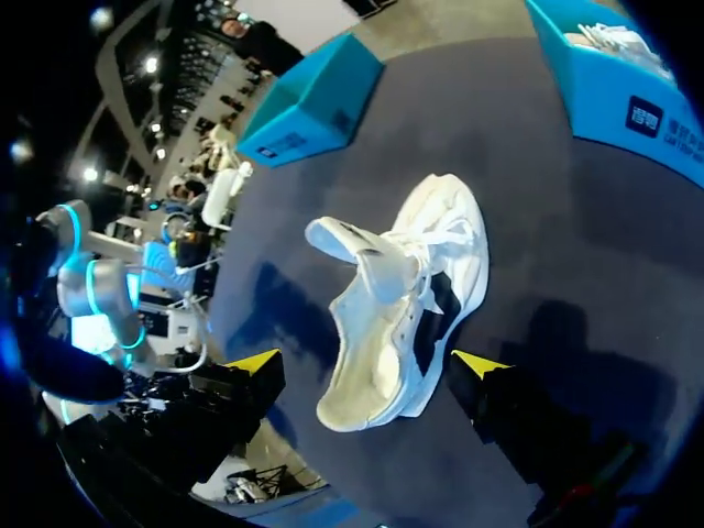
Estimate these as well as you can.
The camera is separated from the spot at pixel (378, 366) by 22 cm.
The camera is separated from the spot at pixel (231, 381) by 7 cm.
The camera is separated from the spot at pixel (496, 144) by 24 cm.
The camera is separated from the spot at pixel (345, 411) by 18 cm.
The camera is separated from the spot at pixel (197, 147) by 453 cm.
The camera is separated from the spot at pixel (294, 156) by 53 cm.
